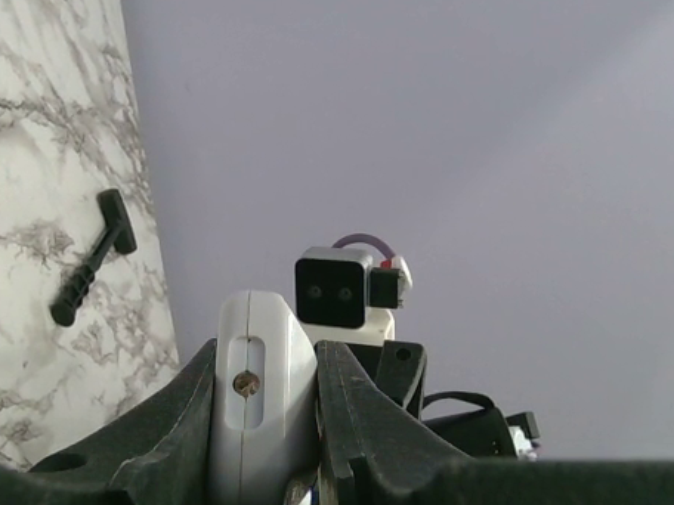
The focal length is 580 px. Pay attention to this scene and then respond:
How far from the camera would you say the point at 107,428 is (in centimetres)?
8.6

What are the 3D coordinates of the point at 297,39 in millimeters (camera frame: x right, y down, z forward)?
(-60, -319, 879)

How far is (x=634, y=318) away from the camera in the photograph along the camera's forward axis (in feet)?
2.783

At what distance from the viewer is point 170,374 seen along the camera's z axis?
0.755 m

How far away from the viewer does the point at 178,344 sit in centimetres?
83.8

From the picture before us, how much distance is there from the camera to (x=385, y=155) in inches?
34.07

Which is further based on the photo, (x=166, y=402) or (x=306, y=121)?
(x=306, y=121)

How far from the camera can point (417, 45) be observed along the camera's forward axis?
87.9 centimetres

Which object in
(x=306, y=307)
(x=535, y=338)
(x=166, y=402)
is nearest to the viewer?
(x=166, y=402)

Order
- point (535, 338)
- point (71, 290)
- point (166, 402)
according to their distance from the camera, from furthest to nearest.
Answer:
point (535, 338) > point (71, 290) > point (166, 402)

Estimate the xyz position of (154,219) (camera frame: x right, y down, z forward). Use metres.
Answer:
(-0.260, -0.047, 0.812)

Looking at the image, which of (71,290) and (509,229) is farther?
(509,229)

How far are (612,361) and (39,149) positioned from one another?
784 millimetres

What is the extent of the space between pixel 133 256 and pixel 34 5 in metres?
0.286

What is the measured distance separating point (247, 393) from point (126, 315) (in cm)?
56.3

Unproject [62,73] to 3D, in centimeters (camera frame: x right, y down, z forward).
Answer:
(-27.5, -18.0, 57.1)

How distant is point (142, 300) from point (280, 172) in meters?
0.287

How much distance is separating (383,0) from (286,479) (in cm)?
89.0

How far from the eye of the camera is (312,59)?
0.876 meters

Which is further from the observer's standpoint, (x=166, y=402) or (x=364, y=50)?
(x=364, y=50)

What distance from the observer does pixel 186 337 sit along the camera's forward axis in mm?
839

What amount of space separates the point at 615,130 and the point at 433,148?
0.864 ft

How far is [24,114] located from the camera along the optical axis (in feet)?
1.548
